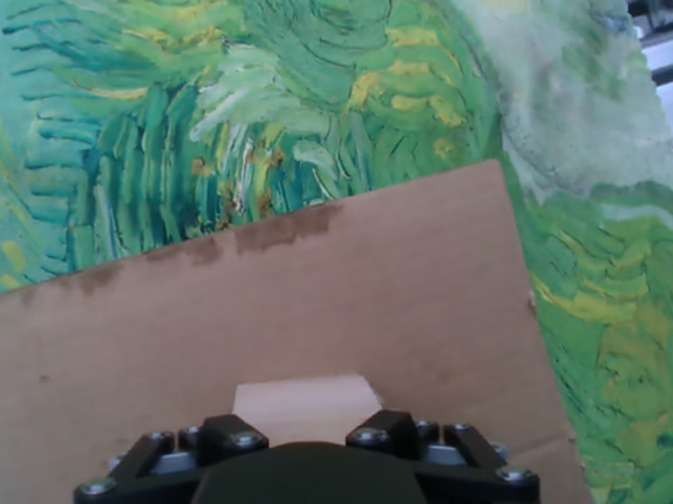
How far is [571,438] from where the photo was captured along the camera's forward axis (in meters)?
0.332

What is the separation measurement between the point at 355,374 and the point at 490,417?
0.240 ft

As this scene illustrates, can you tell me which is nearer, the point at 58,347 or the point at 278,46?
the point at 58,347

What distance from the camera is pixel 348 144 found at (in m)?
0.325

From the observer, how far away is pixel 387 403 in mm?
317

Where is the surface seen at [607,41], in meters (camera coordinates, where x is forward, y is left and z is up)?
(0.345, -0.146, 0.113)

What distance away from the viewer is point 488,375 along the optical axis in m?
0.326

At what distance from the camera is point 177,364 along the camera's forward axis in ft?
0.994

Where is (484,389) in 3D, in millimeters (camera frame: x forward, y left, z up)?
(325, -75, -70)

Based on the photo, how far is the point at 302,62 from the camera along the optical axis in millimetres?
322

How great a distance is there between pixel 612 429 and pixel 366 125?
205mm

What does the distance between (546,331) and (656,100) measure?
13.9 cm

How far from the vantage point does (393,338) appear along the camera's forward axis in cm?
31.8

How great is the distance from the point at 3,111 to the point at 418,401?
247 mm

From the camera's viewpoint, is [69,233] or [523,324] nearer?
[69,233]

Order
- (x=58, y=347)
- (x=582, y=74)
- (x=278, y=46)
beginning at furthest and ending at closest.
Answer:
(x=582, y=74) → (x=278, y=46) → (x=58, y=347)

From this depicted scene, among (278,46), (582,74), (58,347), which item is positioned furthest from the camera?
(582,74)

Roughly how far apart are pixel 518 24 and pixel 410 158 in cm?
9.3

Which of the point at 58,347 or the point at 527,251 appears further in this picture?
the point at 527,251

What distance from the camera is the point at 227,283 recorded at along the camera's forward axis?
0.307 metres

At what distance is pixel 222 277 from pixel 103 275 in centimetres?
5.6

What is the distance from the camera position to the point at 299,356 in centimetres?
31.1

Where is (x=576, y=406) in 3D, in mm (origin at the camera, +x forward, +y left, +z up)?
(338, -126, -81)
